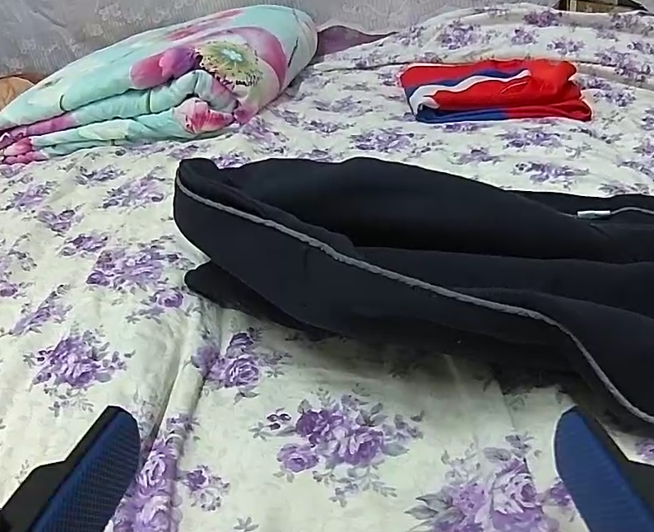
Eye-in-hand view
### Next, the distance between the folded red garment near (495, 90) and the point at (197, 483). A rough figure will do. Answer in a sentence.
From the folded red garment near (495, 90) to the point at (197, 483) it is 58 centimeters.

### For the point at (518, 510) and the folded floral blanket near (162, 82), which is farther from the camera? Answer in a sentence.
Checking the point at (518, 510) against the folded floral blanket near (162, 82), the farther from the camera turns out to be the folded floral blanket near (162, 82).

### How far is the folded red garment near (495, 90) from me, looking through this camera? A rough figure will do. Answer in a sentence.
In camera coordinates, the folded red garment near (495, 90) has a depth of 60 centimeters.

### Give the depth of the point at (193, 5) relative to the camera. A rough figure will do. Answer in a sentence.
By my estimate, the point at (193, 5) is 88 centimeters from the camera.

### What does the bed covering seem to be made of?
Soft woven fabric, perhaps cotton.

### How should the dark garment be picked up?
Pinch a fold gently and lift slowly.

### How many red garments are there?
There is one red garment.

